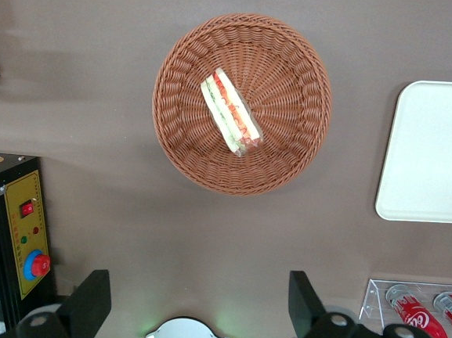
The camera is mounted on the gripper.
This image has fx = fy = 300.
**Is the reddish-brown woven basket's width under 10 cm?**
No

